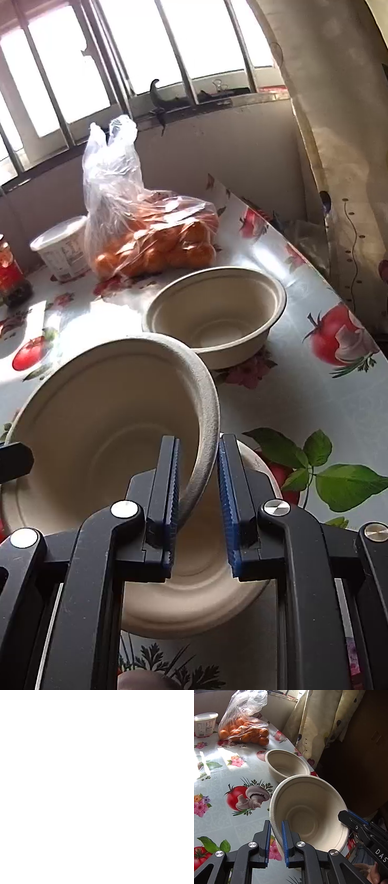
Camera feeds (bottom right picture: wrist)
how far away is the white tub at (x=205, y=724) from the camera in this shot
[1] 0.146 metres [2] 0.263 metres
2
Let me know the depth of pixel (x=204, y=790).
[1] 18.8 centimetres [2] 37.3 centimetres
1
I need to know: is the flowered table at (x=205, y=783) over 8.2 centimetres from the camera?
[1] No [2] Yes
2
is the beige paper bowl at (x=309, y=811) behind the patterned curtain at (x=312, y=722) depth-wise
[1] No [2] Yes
1
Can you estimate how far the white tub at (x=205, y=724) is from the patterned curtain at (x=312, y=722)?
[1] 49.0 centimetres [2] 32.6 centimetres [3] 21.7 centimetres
1
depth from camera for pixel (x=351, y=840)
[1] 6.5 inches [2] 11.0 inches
2
